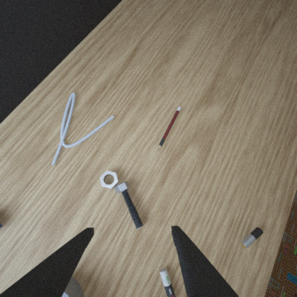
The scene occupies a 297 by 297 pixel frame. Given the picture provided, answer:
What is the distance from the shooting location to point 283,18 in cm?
55.0

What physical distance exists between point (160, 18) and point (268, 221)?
583 millimetres

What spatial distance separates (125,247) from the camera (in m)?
0.325

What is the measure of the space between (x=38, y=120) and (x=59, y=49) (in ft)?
1.349

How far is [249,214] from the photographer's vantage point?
0.369m

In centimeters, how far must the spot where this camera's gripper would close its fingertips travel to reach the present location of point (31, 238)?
26.5

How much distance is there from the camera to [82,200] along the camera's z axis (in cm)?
33.8

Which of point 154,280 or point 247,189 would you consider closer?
point 154,280

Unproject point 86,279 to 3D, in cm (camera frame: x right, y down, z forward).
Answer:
(-10.9, 23.2, 30.5)

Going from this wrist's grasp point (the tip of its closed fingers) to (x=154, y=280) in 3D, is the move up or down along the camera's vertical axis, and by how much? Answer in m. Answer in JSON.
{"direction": "down", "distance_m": 0.167}

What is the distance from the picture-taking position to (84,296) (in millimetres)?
298

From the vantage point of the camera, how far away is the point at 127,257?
0.321m

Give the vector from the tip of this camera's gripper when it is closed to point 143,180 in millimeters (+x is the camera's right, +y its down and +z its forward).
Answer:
(4, -8, 203)

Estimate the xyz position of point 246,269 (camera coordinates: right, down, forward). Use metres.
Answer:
(0.193, 0.239, 0.339)

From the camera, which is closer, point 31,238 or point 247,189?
point 31,238

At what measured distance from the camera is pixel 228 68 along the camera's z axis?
0.470 meters

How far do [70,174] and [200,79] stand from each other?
38.7cm

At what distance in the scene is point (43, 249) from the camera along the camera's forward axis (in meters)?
0.310

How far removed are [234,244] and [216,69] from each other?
0.423 meters

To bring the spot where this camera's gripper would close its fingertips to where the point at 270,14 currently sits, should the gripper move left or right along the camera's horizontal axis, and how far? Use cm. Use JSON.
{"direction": "right", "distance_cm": 40.4}

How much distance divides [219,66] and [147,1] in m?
0.286

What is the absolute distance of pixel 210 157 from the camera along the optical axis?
394 mm

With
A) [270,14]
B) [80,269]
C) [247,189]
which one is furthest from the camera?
[270,14]

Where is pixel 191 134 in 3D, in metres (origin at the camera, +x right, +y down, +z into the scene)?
(0.100, -0.033, 0.404)

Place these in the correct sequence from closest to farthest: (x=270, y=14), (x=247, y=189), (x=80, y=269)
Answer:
(x=80, y=269) < (x=247, y=189) < (x=270, y=14)

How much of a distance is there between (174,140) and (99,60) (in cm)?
27.5
